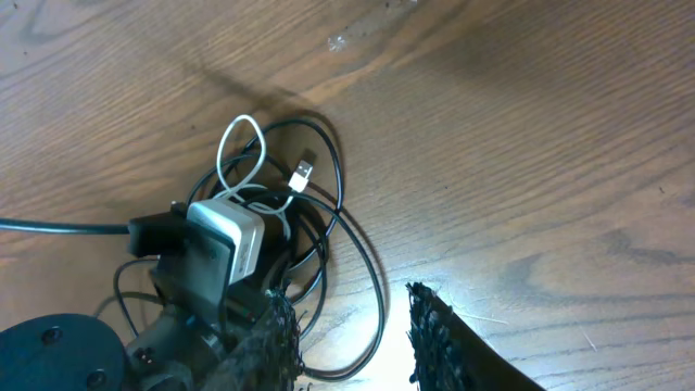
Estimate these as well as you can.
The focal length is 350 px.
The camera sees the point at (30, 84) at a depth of 428 millimetres.
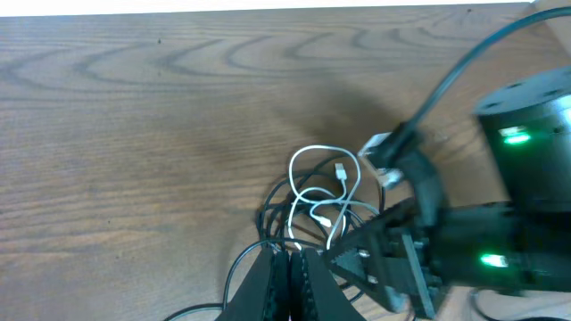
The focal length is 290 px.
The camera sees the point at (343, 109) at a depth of 472 millimetres.
